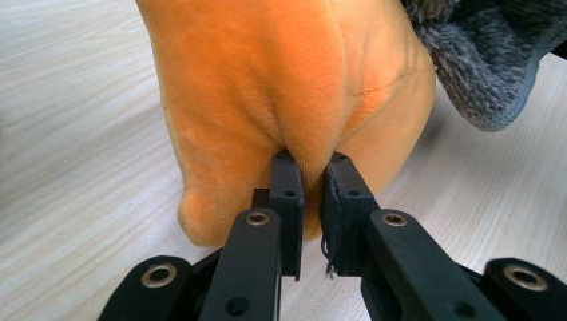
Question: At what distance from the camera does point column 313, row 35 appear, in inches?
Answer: 3.1 inches

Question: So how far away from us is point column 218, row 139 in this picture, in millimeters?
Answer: 95 millimeters

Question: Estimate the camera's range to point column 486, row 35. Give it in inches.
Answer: 5.1 inches

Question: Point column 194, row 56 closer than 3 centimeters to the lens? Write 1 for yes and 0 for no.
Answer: 0

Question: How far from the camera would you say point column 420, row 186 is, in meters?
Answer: 0.177 meters

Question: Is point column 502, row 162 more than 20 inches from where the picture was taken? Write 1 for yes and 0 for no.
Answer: 0

